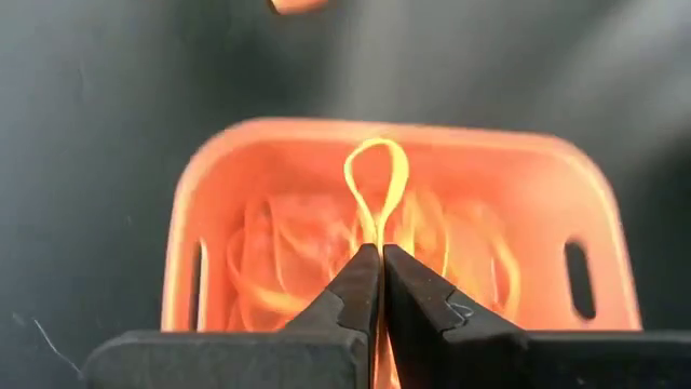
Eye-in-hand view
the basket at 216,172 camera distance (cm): 12.3
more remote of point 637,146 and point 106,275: point 637,146
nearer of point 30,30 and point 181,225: point 181,225
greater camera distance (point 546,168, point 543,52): point 543,52
